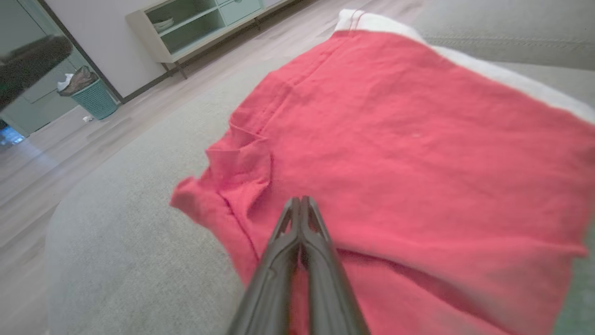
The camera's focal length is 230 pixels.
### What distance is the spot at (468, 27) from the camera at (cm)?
Approximately 35.5 cm.

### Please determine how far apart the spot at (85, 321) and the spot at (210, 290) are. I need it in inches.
Approximately 4.9 in.

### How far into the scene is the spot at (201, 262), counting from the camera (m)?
Approximately 0.161 m.

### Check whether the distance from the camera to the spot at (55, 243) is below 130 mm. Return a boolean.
False

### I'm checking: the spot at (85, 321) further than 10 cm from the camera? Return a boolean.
True

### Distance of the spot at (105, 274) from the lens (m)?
Approximately 0.197 m.

